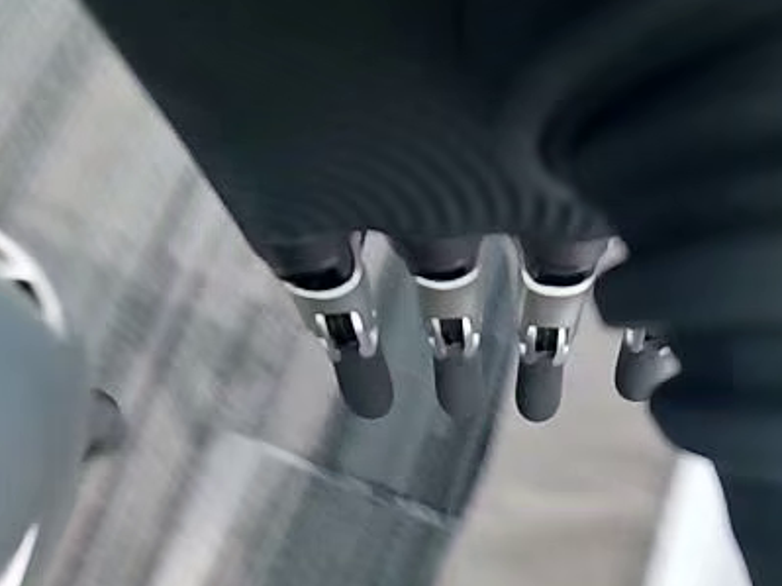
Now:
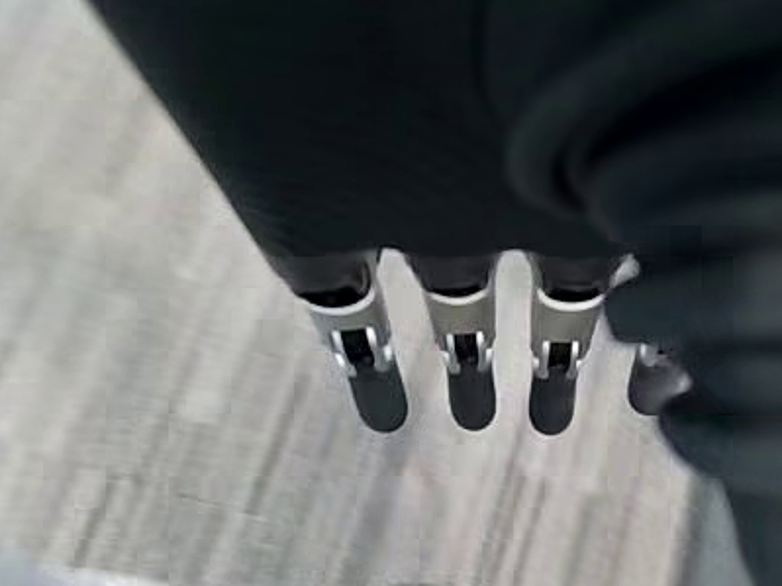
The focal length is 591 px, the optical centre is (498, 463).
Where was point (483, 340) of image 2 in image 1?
moved
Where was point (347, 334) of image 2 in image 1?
on the gripper
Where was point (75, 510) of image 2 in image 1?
out of view
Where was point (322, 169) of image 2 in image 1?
on the gripper
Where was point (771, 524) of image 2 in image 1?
on the gripper
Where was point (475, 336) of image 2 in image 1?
moved
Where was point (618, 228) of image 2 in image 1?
on the gripper
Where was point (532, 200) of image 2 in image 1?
on the gripper
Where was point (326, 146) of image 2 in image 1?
on the gripper
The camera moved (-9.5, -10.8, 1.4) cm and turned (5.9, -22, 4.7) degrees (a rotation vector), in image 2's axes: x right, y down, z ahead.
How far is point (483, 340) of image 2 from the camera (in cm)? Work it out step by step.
In image 1: it moved, so can't triangulate
Depth by eye ≈ 16.7 cm
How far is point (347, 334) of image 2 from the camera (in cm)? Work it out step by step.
In image 1: it moves with the camera, so can't triangulate
Depth by eye ≈ 14.4 cm
